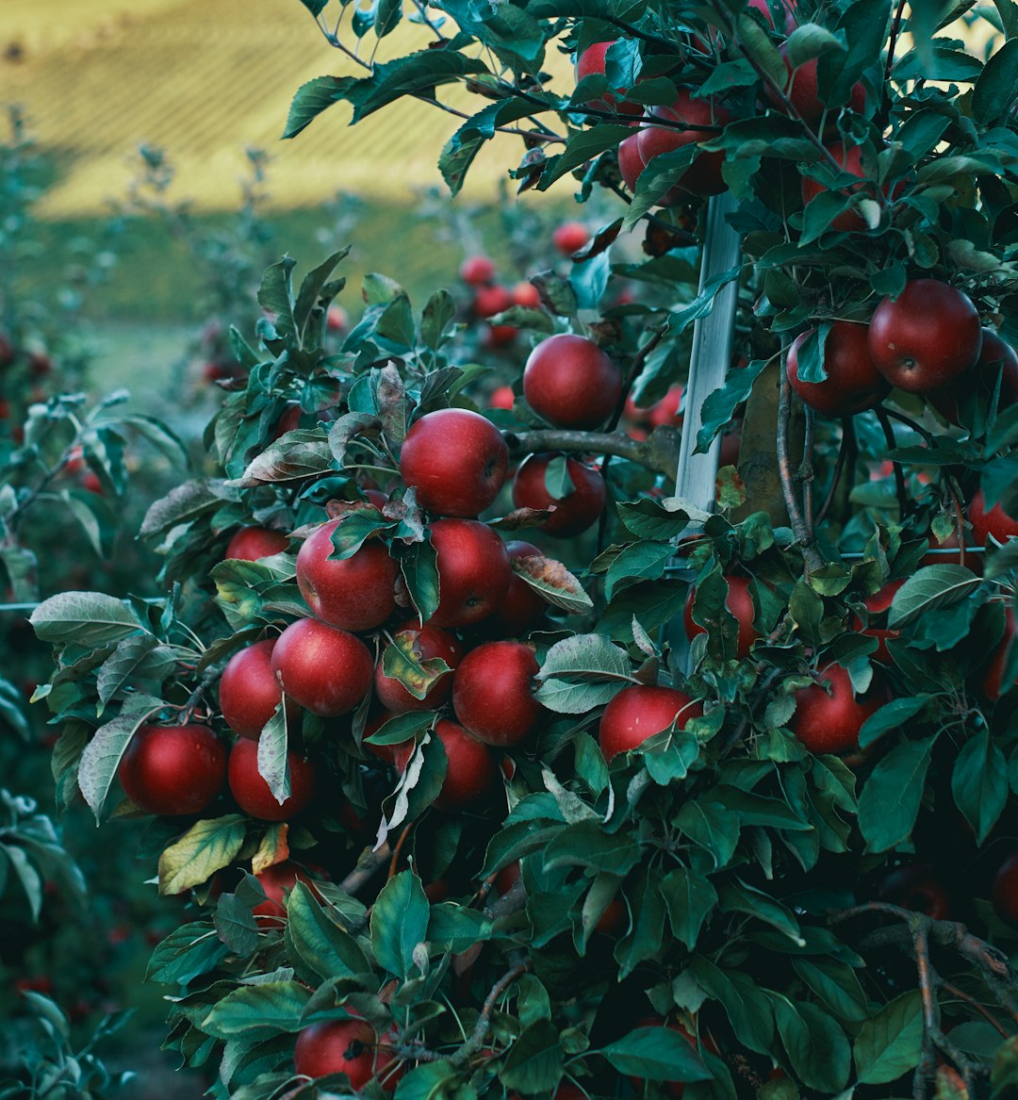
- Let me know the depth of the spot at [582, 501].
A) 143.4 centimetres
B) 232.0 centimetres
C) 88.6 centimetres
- A)
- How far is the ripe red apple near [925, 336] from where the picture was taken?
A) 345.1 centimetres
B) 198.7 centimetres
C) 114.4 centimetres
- C)
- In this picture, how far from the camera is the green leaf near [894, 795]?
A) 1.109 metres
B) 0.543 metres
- A)
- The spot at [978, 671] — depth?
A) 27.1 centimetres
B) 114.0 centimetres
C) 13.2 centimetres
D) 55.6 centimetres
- B)
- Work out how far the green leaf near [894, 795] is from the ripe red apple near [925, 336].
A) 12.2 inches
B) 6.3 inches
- A)
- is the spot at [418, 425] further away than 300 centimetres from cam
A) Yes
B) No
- B)
